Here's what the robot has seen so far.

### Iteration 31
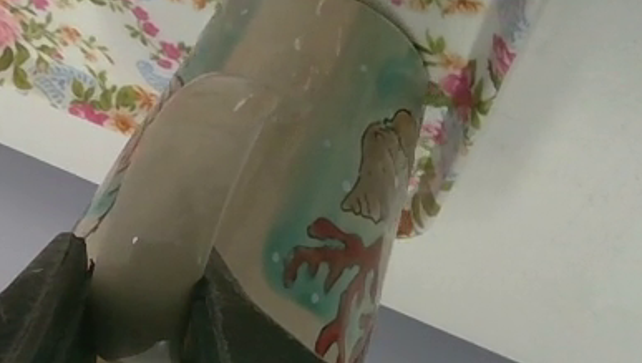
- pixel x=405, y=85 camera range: 21.1 cm
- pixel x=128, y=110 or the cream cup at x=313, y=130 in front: The cream cup at x=313, y=130

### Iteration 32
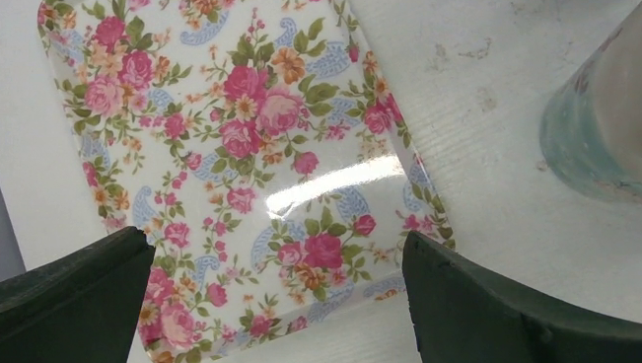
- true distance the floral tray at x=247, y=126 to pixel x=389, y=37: 10.7 cm
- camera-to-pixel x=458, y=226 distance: 25.8 cm
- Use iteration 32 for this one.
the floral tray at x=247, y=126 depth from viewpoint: 28.6 cm
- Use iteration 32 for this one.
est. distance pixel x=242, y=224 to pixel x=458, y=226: 13.5 cm
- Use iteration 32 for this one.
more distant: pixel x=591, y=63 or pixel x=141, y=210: Pixel x=141, y=210
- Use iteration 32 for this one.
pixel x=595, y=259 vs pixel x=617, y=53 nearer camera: Pixel x=617, y=53
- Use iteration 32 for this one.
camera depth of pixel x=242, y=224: 28.2 cm
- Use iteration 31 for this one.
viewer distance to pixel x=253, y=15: 20.1 cm
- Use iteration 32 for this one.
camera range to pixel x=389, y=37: 27.4 cm
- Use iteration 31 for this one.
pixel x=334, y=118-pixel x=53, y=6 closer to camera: Pixel x=334, y=118
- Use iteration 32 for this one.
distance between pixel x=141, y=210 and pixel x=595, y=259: 28.5 cm
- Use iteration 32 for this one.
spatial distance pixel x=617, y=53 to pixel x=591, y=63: 3.6 cm
